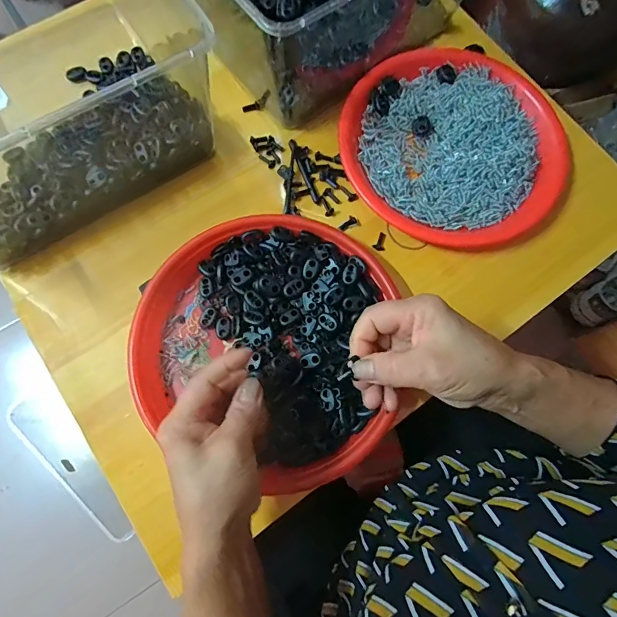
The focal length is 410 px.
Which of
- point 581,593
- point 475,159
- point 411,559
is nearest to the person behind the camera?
point 581,593

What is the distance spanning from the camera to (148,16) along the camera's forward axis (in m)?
0.471

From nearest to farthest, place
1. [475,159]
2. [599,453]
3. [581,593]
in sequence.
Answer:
1. [581,593]
2. [599,453]
3. [475,159]

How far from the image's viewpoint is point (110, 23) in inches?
18.70

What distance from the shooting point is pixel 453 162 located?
1.360ft

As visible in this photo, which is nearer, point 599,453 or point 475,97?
point 599,453

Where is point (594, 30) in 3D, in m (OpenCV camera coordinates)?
(0.604, -0.586, 0.847)

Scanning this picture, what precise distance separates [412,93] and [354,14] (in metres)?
0.099

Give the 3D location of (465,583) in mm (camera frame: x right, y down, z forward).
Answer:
(88, 154, 232)

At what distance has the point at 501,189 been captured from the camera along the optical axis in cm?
40.8

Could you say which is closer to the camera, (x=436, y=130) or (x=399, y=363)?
(x=399, y=363)

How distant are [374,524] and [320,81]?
0.427 metres

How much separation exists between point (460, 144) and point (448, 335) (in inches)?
10.02

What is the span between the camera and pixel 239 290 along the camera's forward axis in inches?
15.15

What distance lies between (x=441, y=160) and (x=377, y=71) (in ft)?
0.394

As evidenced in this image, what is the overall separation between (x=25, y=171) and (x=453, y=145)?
0.430 meters

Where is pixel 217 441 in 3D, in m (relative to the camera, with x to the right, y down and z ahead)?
(-0.058, 0.085, 0.267)

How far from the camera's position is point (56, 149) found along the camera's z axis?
0.409m

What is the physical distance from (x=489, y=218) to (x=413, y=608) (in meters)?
0.335

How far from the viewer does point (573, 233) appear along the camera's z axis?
42.9cm

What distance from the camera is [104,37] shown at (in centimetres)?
46.9

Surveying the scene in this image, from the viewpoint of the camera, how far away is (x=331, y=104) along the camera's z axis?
428 millimetres

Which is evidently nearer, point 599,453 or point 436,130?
point 599,453
